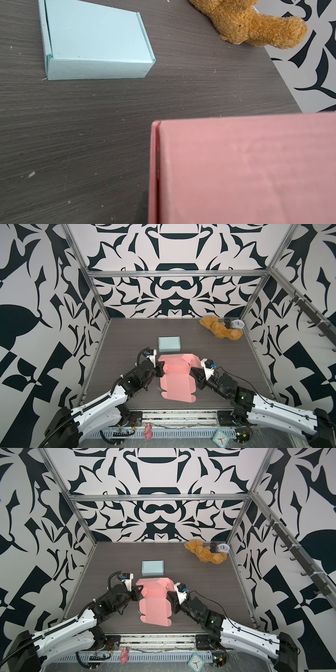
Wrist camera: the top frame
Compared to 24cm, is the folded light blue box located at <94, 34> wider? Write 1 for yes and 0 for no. 0
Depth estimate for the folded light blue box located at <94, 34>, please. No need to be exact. 27cm
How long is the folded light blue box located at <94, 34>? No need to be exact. 16cm
